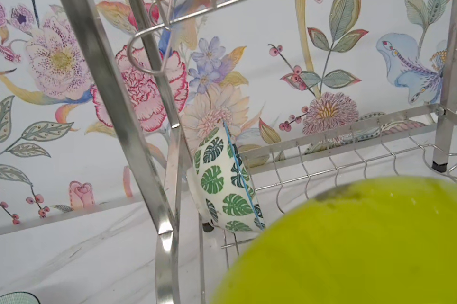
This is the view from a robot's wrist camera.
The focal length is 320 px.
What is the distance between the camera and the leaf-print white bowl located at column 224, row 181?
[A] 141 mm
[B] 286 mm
[B]
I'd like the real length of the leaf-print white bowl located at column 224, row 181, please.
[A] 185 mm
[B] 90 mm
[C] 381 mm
[B]
